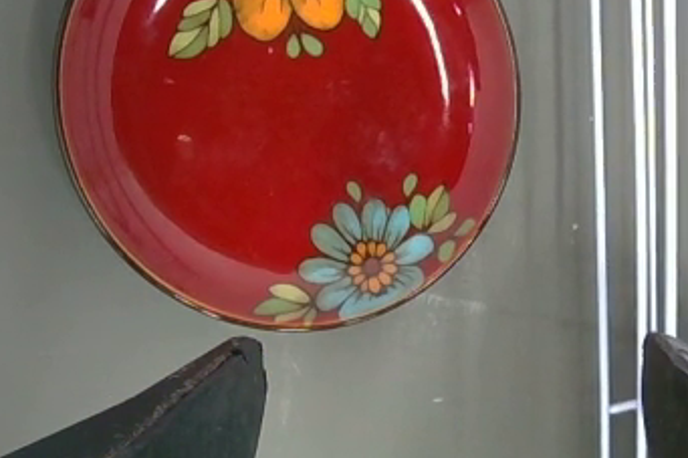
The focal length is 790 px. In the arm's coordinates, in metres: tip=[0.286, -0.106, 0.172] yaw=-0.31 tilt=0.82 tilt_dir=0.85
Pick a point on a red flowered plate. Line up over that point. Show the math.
Red flowered plate: pixel (287, 81)
Spot straight below the gripper: (294, 258)
Offset right in the image ≈ -0.001 m
Offset up in the image ≈ 0.063 m
Image right, in the arm's axes = (cos(yaw), sin(yaw)) = (cos(-0.31), sin(-0.31)) = (0.952, -0.305)
Image up, in the arm's axes = (-sin(yaw), cos(yaw)) = (0.305, 0.952)
Move = offset right * image right + offset up * image up = -0.001 * (0.952, -0.305) + 0.063 * (0.305, 0.952) = (0.018, 0.060) m
Target = tip + move = (0.286, -0.106) + (0.018, 0.060) = (0.304, -0.046) m
Length of the move = sqrt(0.018^2 + 0.060^2) = 0.063 m
Lined up already (within 0.02 m)? 0.063 >= 0.02, so no
